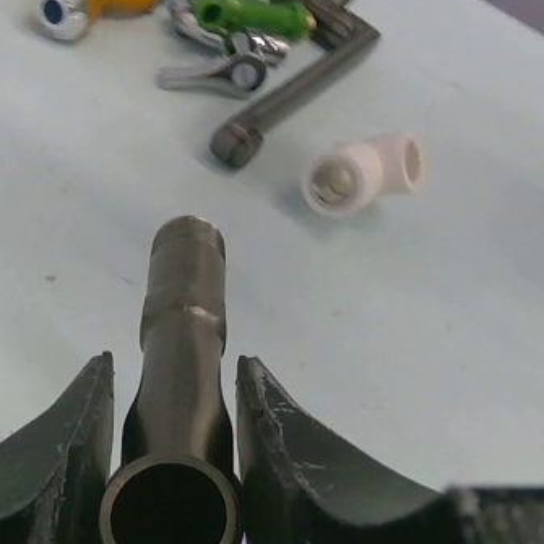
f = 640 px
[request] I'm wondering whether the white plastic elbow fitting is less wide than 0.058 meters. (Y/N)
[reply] Y.
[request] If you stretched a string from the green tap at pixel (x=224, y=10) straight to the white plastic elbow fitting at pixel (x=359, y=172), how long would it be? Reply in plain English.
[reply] Straight-line distance, the green tap at pixel (x=224, y=10) to the white plastic elbow fitting at pixel (x=359, y=172): 0.148 meters.
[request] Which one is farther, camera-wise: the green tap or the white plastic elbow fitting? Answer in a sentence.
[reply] Between the green tap and the white plastic elbow fitting, the object deeper in the scene is the green tap.
